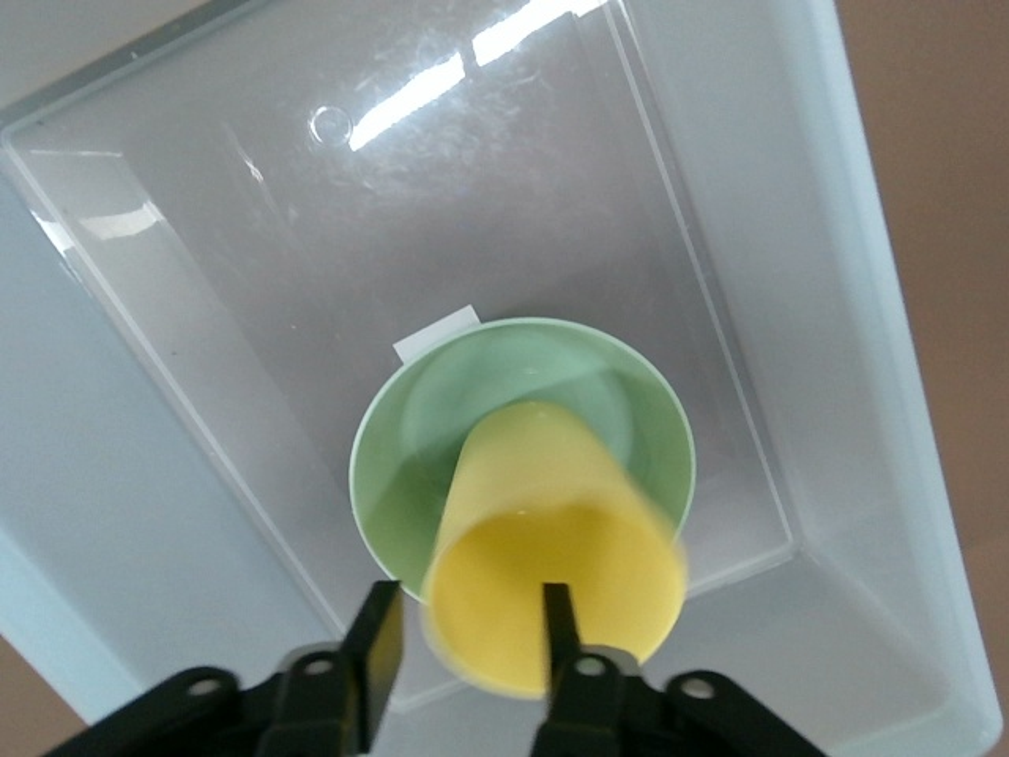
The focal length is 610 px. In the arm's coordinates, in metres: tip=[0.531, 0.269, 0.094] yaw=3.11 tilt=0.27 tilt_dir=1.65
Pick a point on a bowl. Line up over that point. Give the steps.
Bowl: pixel (426, 458)
Spot straight below the gripper: (476, 445)
Offset right in the image ≈ -0.021 m
Offset up in the image ≈ -0.005 m
Image right, in the arm's axes = (cos(yaw), sin(yaw)) = (cos(3.11), sin(3.11)) = (-1.000, 0.032)
Image up, in the arm's axes = (-sin(yaw), cos(yaw)) = (-0.032, -1.000)
Move = offset right * image right + offset up * image up = -0.021 * (-1.000, 0.032) + (-0.005) * (-0.032, -1.000) = (0.021, 0.004) m
Target = tip + move = (0.531, 0.269) + (0.021, 0.004) = (0.552, 0.273) m
Length of the move = sqrt(0.021^2 + 0.004^2) = 0.021 m
Lined up to begin with (within 0.02 m)? 0.021 >= 0.02, so no
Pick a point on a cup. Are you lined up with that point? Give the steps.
Cup: pixel (552, 536)
Spot straight below the gripper: (476, 445)
Offset right in the image ≈ 0.030 m
Offset up in the image ≈ -0.026 m
Image right, in the arm's axes = (cos(yaw), sin(yaw)) = (cos(3.11), sin(3.11)) = (-1.000, 0.032)
Image up, in the arm's axes = (-sin(yaw), cos(yaw)) = (-0.032, -1.000)
Move = offset right * image right + offset up * image up = 0.030 * (-1.000, 0.032) + (-0.026) * (-0.032, -1.000) = (-0.029, 0.027) m
Target = tip + move = (0.531, 0.269) + (-0.029, 0.027) = (0.502, 0.296) m
Length of the move = sqrt((-0.029)^2 + 0.027^2) = 0.040 m
Lined up (within 0.02 m)? 0.040 >= 0.02, so no
